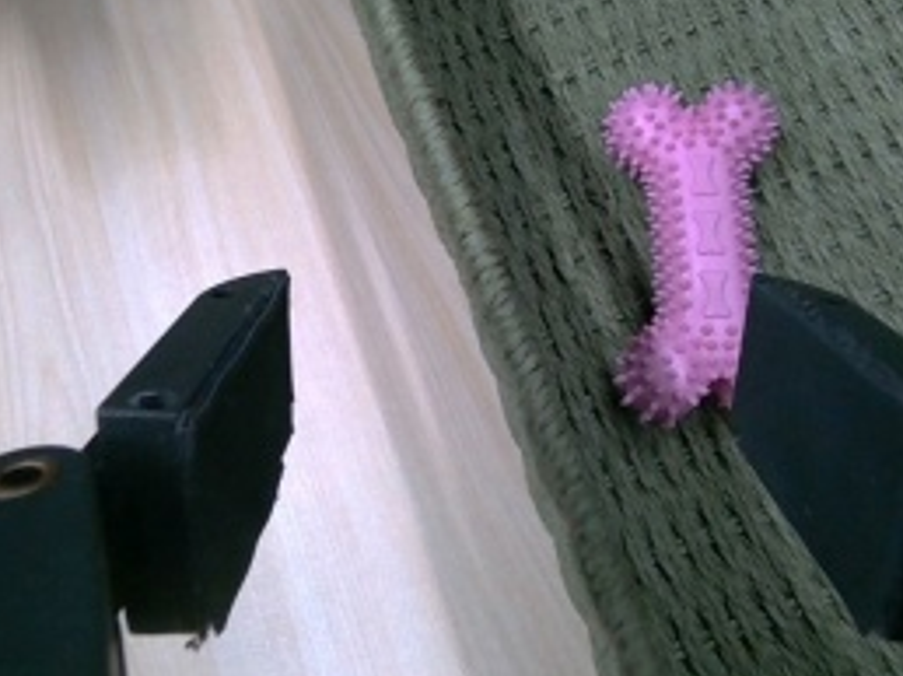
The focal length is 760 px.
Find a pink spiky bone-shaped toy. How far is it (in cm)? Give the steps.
Location: (691, 152)
Opposite edges: (691, 106), (691, 408)
Size in the image = 408 - 106 = 302 px
Real size: about 10.0 cm
Distance = focal length * real size / size in the image = 760 * 10.0 / 302 = 25.2 cm
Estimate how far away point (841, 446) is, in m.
0.080
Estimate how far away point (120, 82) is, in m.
0.342
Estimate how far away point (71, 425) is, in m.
0.288
